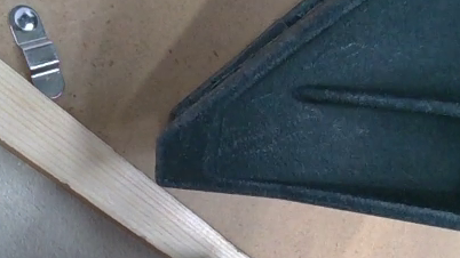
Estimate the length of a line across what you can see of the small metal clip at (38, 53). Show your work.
Physical size ≈ 2.3 cm
Opposite edges: (19, 6), (57, 97)
Size in the image = √((57 − 19)² + (97 − 6)²) = 99 px
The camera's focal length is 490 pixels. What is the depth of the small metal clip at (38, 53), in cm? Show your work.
Depth = focal length × physical size ÷ size in the image = 490 × 2.3 ÷ 99 = 11.4 cm
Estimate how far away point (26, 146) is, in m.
0.13
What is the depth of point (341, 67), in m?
0.10
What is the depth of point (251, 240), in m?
0.17
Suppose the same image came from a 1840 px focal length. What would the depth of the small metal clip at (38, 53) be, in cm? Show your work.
Depth = focal length × physical size ÷ size in the image = 1840 × 2.3 ÷ 99 = 42.7 cm
